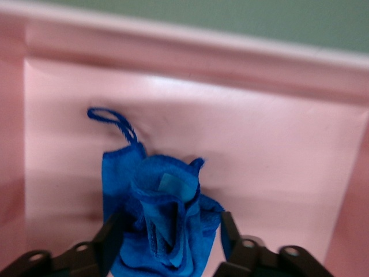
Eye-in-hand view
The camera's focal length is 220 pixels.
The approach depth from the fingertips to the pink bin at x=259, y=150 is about 4.5 cm.
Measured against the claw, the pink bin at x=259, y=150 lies right.
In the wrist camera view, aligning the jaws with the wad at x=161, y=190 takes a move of 0.6 cm to the left and 2.4 cm up.
